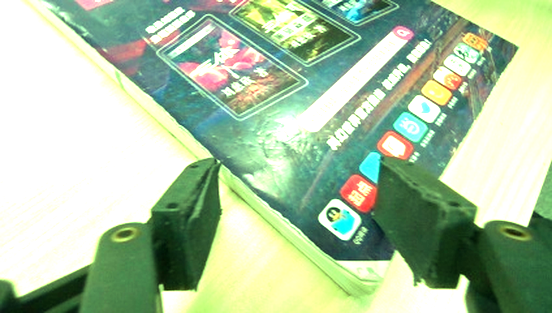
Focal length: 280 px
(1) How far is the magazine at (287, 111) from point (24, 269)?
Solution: ~0.11 metres
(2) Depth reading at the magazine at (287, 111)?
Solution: ~0.11 metres
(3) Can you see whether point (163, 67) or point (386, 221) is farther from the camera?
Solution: point (163, 67)
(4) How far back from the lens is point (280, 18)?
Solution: ~0.15 metres
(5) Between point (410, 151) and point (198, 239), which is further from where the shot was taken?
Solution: point (410, 151)
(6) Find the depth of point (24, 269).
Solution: ~0.09 metres
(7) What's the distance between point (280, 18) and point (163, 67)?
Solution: ~0.07 metres
